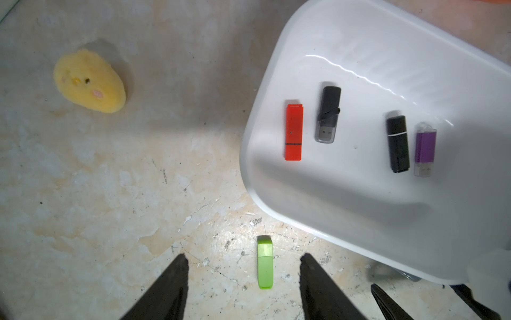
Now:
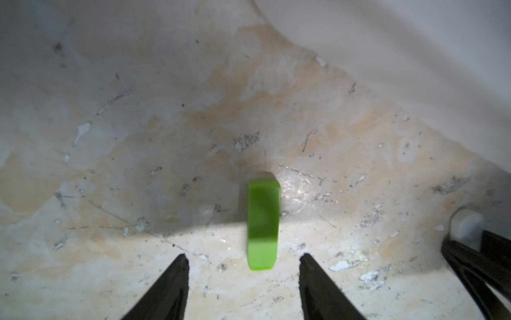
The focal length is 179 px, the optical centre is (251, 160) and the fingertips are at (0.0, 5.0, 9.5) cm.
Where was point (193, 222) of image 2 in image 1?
[230, 260]
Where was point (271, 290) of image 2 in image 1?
[272, 304]
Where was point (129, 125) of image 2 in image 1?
[206, 216]
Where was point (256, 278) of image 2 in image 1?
[263, 295]
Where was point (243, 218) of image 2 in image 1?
[255, 259]
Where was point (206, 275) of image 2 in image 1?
[236, 292]
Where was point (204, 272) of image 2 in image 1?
[235, 290]
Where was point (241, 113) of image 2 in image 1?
[254, 210]
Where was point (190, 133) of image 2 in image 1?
[231, 219]
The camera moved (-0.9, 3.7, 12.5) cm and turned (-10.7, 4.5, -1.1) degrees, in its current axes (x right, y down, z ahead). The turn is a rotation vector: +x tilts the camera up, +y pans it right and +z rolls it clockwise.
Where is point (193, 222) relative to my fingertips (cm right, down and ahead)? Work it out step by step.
Same point in image 1: (230, 260)
Lens distortion: small, but non-square pixels can throw off triangulation
Estimated depth ≈ 10.9 cm
Right of the camera ≈ -3.5 cm
Down from the camera ≈ 3.5 cm
Offset = (right, down, depth) − fingertips = (-3.5, 3.5, 10.9) − (0.0, 5.0, 9.5) = (-3.5, -1.5, 1.4) cm
Between the fingers? no
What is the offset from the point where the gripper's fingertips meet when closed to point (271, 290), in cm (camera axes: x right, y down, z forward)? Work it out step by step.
Same point in image 1: (272, 304)
Lens distortion: small, but non-square pixels can throw off triangulation
Estimated depth ≈ 13.2 cm
Right of the camera ≈ 1.5 cm
Down from the camera ≈ 9.0 cm
Offset = (right, down, depth) − fingertips = (1.5, 9.0, 13.2) − (0.0, 5.0, 9.5) = (1.5, 4.0, 3.7) cm
Between the fingers? no
